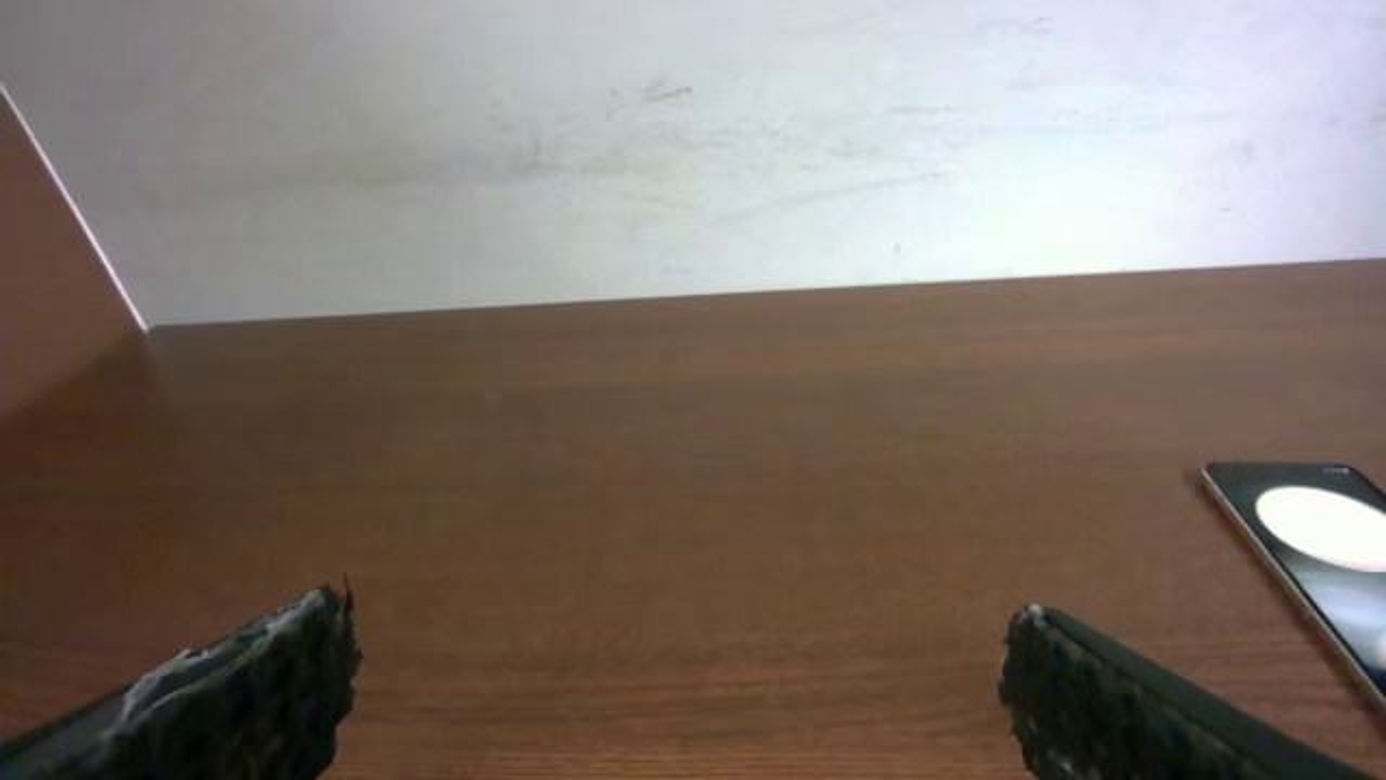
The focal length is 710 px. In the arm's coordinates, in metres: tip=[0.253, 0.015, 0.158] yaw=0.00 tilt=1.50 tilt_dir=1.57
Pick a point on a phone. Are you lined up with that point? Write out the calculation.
Phone: at (1306, 508)
Where the gripper would land if lowered vertically: below the picture
Offset right in the picture ≈ 0.283 m
Offset up in the picture ≈ 0.198 m
Picture right, in the arm's axes = (cos(yaw), sin(yaw)) = (cos(0.00), sin(0.00)) = (1.000, 0.000)
Picture up, in the arm's axes = (-sin(yaw), cos(yaw)) = (0.000, 1.000)
Move = offset right × picture right + offset up × picture up = 0.283 × (1.000, 0.000) + 0.198 × (0.000, 1.000) = (0.283, 0.198) m
New position = tip + move = (0.253, 0.015) + (0.283, 0.198) = (0.536, 0.213) m
Distance to move = √(0.283² + 0.198²) = 0.345 m
Lined up (within 0.02 m)? 0.345 ≥ 0.02, so no
